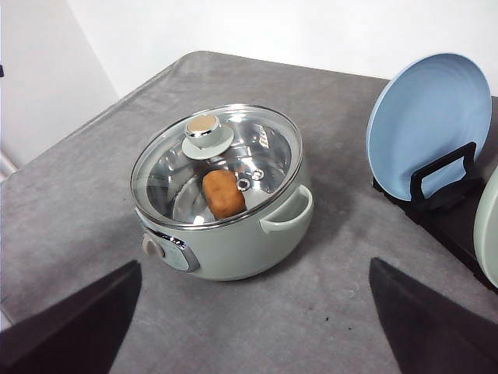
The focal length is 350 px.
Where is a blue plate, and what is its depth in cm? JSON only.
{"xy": [432, 120], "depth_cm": 49.5}
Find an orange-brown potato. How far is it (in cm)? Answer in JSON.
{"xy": [223, 194], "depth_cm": 48.4}
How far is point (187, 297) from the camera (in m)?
0.494
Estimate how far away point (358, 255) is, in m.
0.484
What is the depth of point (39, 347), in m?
0.073
